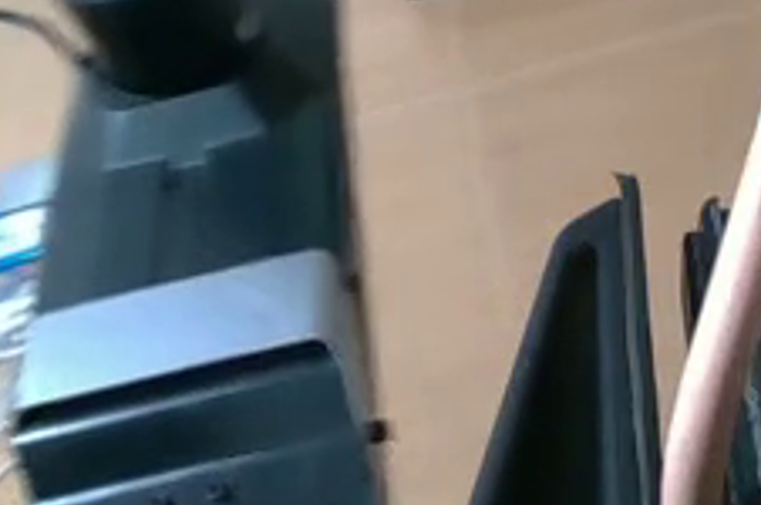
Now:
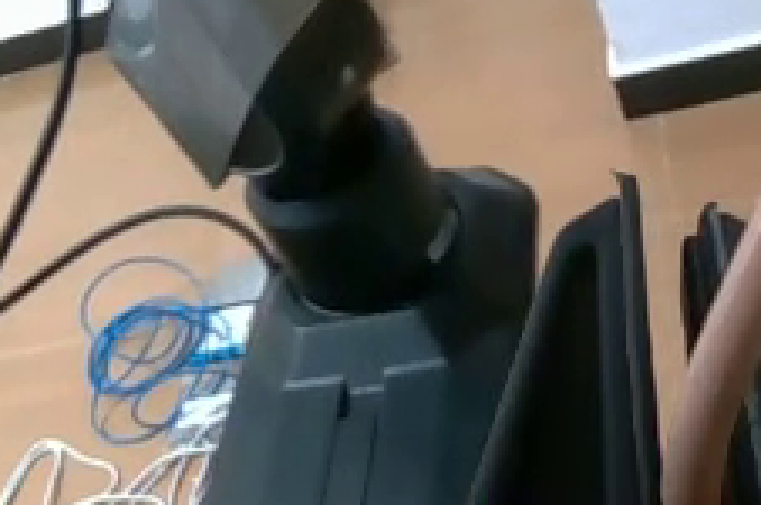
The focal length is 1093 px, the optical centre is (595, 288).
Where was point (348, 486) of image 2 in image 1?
[181, 245]
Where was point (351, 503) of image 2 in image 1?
[186, 257]
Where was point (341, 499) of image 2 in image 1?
[176, 256]
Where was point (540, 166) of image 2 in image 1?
hidden
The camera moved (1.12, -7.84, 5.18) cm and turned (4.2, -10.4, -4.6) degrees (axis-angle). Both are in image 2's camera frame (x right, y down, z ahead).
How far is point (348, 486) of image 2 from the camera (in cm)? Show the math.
In image 1: (181, 245)
Lens distortion: small
Corrected for the turn = (181, 245) rotated by (-4.2, 10.4, 4.6) degrees = (397, 302)
Disparity in y = 302 - 486 = -184 px
Pixels from centre = 302 - 288 = 14 px
Depth = (focal length * move down - pixels from centre * move ahead) / disparity = (1093 * (-7.84) - 14 * 5.18) / (-184) = (-8569.12 - 72.52) / (-184) = -8641.64 / (-184) = 47.0 cm
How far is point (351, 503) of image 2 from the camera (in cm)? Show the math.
In image 1: (186, 257)
Lens distortion: small
Corrected for the turn = (186, 257) rotated by (-4.2, 10.4, 4.6) degrees = (400, 313)
Disparity in y = 313 - 503 = -190 px
Pixels from centre = 313 - 288 = 25 px
Depth = (focal length * move down - pixels from centre * move ahead) / disparity = (1093 * (-7.84) - 25 * 5.18) / (-190) = (-8569.12 - 129.5) / (-190) = -8698.62 / (-190) = 45.8 cm
